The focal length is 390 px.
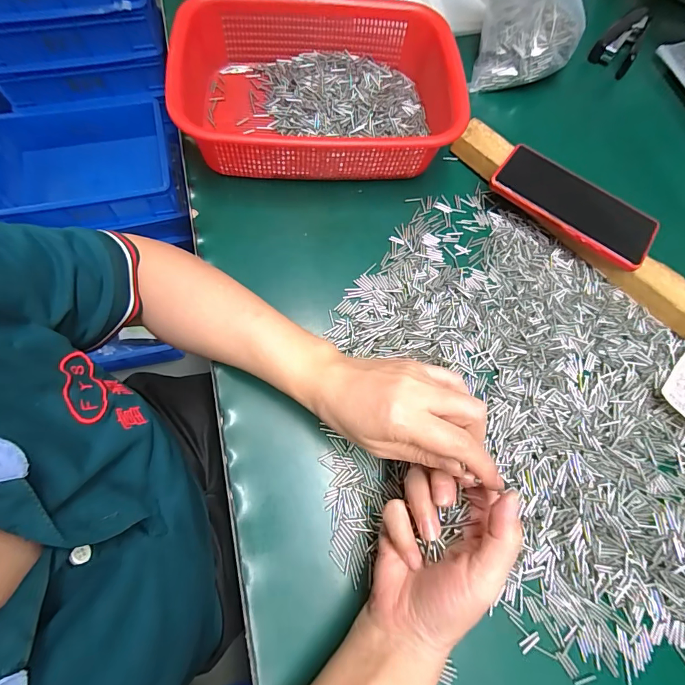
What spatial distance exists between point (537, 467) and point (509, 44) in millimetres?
478

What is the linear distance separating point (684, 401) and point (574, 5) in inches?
17.38

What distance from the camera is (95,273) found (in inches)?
10.80

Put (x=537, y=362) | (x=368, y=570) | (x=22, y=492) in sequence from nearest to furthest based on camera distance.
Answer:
(x=22, y=492)
(x=368, y=570)
(x=537, y=362)

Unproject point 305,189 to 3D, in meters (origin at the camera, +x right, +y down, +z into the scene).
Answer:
(-0.041, -0.167, 0.419)

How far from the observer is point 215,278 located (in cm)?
32.2

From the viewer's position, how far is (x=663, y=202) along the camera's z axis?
476 mm

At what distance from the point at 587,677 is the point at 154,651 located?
30.6 cm

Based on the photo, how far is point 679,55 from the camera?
1.700 ft

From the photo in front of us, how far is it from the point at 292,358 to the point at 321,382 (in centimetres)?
3.0

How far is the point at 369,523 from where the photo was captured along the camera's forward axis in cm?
31.8

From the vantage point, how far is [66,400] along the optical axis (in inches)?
9.15

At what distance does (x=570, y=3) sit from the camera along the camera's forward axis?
43.7cm

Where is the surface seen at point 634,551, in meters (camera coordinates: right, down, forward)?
(0.235, 0.168, 0.330)

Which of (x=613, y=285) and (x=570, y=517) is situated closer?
(x=570, y=517)

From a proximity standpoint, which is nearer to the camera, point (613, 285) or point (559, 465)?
point (559, 465)

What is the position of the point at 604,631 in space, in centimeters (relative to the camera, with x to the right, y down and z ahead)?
(19.9, 22.0, 31.2)

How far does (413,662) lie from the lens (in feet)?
0.774

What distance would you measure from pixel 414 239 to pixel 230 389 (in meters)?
0.241

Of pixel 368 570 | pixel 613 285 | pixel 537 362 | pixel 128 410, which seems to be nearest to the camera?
pixel 128 410

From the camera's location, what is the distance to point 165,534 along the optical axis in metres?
0.250

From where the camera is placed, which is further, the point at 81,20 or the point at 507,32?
the point at 81,20

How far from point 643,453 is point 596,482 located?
0.055 meters
